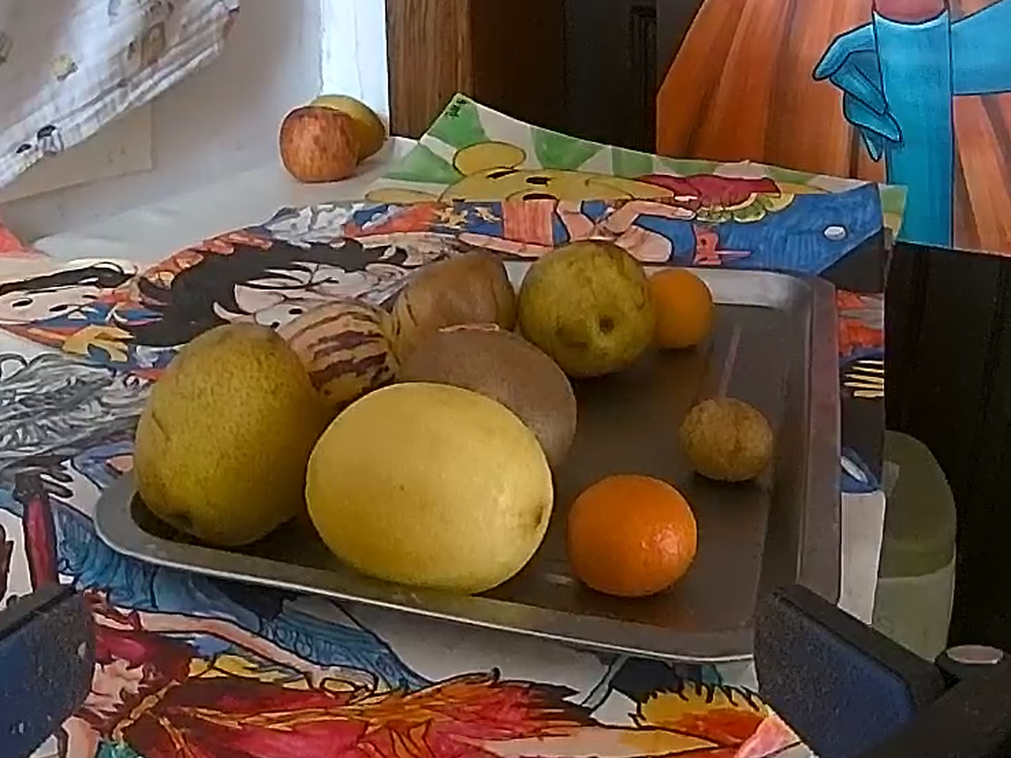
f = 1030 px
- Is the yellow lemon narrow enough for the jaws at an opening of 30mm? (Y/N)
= N.
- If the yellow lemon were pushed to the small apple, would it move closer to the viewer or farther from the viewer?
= farther
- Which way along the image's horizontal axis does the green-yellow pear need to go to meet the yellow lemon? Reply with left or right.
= right
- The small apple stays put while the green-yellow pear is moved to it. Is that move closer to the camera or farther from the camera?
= farther
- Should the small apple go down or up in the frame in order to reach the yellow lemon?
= down
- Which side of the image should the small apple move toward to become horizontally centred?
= right
